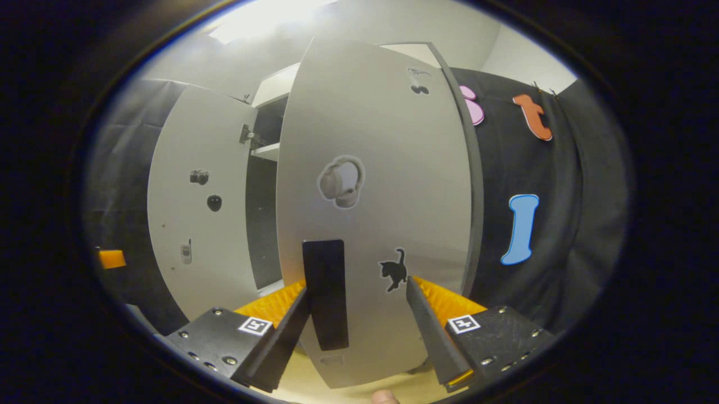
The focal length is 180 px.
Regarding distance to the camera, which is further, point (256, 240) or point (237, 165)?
point (256, 240)

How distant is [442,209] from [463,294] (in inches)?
7.19

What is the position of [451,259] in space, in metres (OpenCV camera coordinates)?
(0.126, 0.085, 0.216)

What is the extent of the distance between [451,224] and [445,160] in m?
0.094

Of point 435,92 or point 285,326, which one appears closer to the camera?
point 285,326

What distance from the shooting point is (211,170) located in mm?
319

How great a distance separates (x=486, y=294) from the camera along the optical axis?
50.7 centimetres

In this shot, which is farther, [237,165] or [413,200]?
[237,165]

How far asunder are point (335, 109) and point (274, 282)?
29.14 inches

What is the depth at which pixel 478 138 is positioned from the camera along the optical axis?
19.29 inches

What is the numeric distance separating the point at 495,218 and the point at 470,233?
400mm

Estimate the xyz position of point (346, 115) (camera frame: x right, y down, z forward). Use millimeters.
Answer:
(-13, -102, 159)

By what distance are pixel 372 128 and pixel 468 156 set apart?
0.541ft

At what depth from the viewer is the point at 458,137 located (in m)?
0.224

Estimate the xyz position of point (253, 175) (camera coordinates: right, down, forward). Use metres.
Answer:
(-0.318, -0.102, 0.461)

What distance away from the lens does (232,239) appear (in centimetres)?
35.6

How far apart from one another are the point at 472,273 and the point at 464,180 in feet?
0.546

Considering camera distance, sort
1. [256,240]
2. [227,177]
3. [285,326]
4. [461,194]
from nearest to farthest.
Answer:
[285,326], [461,194], [227,177], [256,240]

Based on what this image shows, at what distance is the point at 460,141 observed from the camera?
0.738ft

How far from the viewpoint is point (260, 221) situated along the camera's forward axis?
0.596 metres

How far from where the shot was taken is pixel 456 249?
22.0 centimetres

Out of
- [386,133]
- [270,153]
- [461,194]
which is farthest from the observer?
[270,153]

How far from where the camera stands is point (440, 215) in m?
0.205
